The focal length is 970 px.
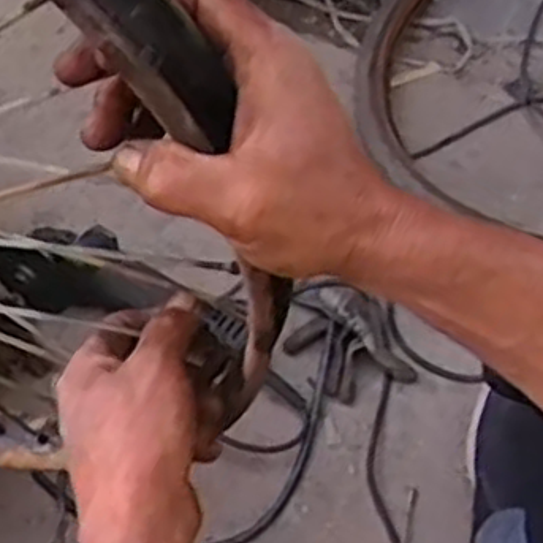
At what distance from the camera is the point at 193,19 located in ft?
1.186

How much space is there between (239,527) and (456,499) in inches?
8.57

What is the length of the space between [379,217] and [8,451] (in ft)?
1.287

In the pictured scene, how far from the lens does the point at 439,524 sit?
95.8cm

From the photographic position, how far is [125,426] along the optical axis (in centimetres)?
43.7

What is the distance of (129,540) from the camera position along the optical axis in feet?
1.352

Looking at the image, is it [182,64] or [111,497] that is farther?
[111,497]

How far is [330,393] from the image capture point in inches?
40.37

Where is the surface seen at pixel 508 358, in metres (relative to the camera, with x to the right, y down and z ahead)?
(0.101, 0.037, 0.412)

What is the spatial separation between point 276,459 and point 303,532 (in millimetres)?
77

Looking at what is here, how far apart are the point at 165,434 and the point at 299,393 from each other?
0.585 m

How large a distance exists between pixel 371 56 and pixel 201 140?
3.055 ft

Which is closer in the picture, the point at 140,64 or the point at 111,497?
the point at 140,64

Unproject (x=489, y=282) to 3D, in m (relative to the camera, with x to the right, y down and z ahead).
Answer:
(0.089, 0.004, 0.393)

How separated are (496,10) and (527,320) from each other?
0.991 meters

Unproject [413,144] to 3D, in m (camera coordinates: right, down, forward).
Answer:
(0.176, -0.157, 1.195)

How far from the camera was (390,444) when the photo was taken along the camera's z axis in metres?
1.006

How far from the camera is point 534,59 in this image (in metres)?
1.287

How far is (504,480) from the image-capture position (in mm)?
865

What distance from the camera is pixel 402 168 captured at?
1.123 meters
